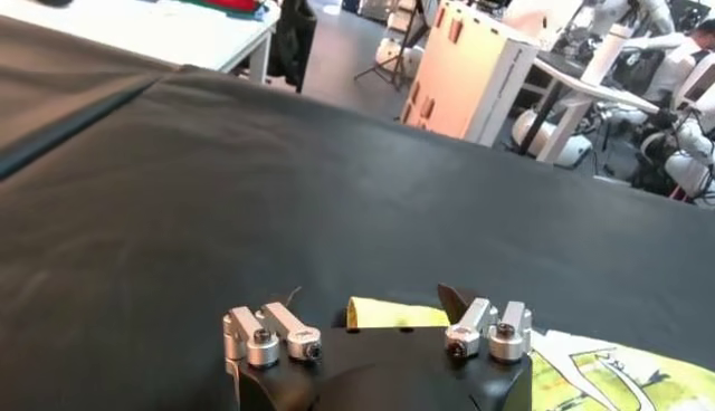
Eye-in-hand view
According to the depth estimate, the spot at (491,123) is 1178 mm from the camera.
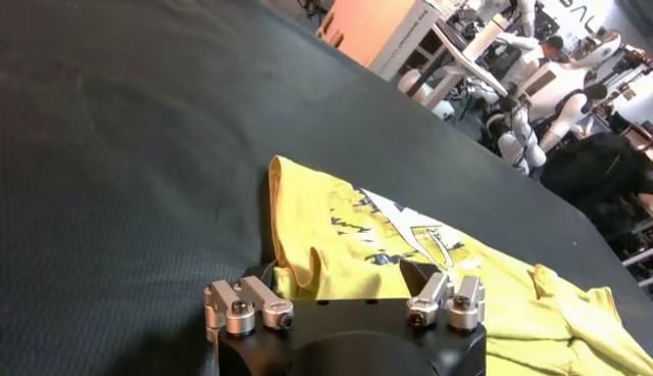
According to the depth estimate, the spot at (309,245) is 253 mm from the camera.
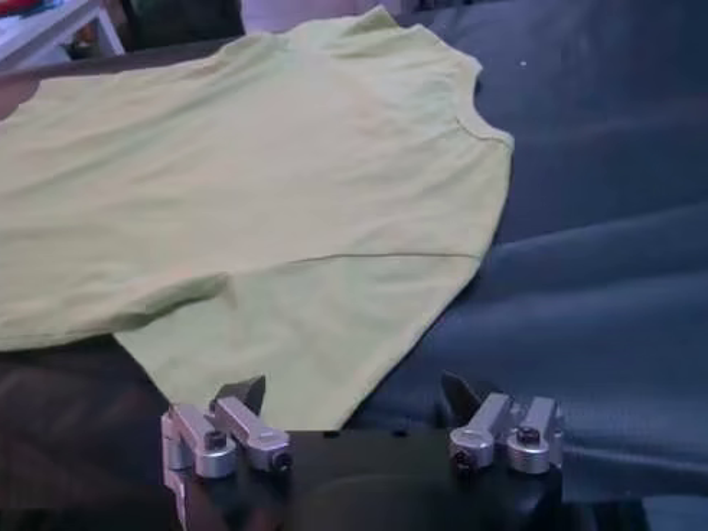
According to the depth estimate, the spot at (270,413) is 243 mm from the camera.
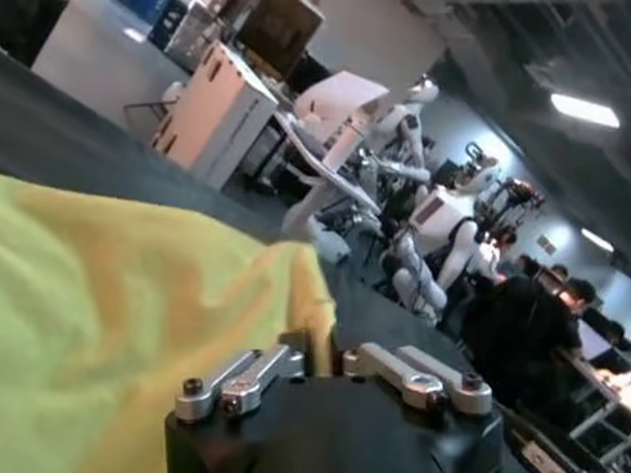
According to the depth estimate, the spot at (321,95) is 2753 mm from the camera.
